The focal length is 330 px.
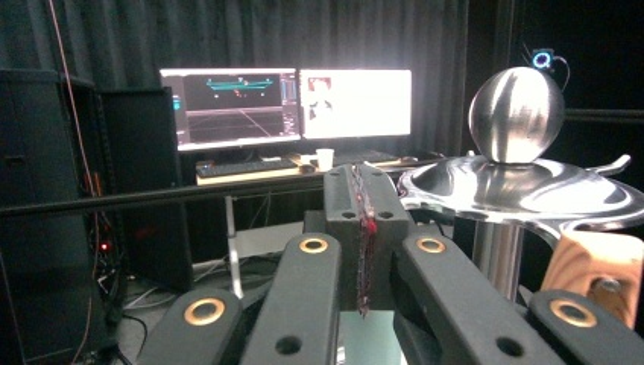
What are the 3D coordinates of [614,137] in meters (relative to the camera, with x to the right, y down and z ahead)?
(0.968, -0.150, 1.083)

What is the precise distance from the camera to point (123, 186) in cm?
166.0

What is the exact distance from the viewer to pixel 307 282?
0.205 feet

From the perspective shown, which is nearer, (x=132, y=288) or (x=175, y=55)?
(x=175, y=55)

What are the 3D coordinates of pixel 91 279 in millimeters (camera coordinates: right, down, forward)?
(-888, 370, 1261)

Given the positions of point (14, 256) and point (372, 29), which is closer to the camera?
point (14, 256)

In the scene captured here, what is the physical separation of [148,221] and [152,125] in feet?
1.774

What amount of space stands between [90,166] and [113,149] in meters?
0.170

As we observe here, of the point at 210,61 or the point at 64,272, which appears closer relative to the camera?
the point at 64,272

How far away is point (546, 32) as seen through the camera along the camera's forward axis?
1252 millimetres

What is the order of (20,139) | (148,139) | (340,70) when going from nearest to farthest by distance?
(20,139) → (148,139) → (340,70)

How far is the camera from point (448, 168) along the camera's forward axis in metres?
0.135

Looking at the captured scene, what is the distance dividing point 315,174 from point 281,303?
1.083 m

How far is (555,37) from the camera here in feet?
4.022

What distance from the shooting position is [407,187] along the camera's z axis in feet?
0.364

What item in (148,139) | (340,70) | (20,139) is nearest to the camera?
(20,139)

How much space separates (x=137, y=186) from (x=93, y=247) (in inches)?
14.88

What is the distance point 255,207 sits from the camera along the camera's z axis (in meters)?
1.995

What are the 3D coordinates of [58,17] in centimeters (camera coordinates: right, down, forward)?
(-121.9, -76.5, 151.4)

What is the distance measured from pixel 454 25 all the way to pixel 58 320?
108.33 inches

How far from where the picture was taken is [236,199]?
194.8 centimetres

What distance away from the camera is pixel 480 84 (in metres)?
1.387

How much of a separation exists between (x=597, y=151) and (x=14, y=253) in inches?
80.71
